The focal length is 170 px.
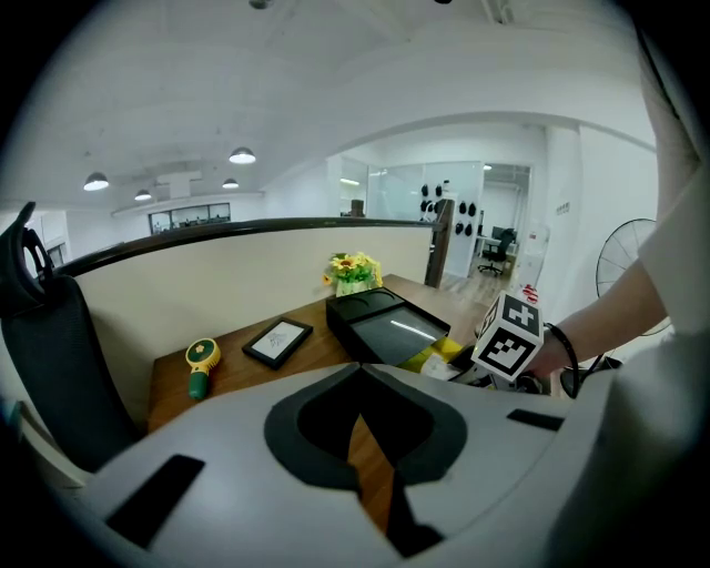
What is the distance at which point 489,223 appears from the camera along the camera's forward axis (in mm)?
4468

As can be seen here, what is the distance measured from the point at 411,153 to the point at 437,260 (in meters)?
3.043

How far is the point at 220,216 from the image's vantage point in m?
5.097

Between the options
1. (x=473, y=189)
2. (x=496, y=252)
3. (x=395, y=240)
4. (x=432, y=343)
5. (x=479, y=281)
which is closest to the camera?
(x=432, y=343)

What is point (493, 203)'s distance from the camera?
414.8cm

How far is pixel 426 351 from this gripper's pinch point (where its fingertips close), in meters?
0.334

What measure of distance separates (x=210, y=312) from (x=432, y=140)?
4.225 metres

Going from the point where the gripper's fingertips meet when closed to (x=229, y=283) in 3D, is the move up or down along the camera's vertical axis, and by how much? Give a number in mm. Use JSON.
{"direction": "up", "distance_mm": 50}

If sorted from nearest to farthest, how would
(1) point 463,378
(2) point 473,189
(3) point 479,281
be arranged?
(1) point 463,378 → (2) point 473,189 → (3) point 479,281

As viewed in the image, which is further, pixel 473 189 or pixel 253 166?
pixel 253 166

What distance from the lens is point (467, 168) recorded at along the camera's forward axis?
2.593 m

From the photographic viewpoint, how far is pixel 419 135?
2.741m

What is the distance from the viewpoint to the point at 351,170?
12.091 ft

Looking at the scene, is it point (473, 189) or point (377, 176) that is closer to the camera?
point (473, 189)

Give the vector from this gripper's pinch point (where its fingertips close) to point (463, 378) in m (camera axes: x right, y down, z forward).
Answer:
(0.164, 0.104, 0.114)

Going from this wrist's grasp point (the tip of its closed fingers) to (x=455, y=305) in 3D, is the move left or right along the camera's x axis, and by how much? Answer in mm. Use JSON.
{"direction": "right", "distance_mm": 375}

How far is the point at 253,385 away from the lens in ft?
0.893

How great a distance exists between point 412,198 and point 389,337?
162.03 inches

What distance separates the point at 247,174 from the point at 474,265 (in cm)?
774.1

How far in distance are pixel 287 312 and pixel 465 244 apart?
366.3 centimetres

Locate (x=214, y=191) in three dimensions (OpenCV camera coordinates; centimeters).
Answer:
(-506.6, -323.8, 446.9)

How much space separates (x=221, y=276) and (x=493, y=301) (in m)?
3.186

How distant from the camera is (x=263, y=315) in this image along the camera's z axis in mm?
468

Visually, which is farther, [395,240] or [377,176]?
[377,176]

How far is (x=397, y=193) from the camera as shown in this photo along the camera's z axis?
3884 millimetres

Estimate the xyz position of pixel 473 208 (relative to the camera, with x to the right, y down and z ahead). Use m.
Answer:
(2.284, -1.463, 2.765)

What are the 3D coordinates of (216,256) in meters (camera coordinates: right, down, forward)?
(-0.343, -0.062, 0.339)
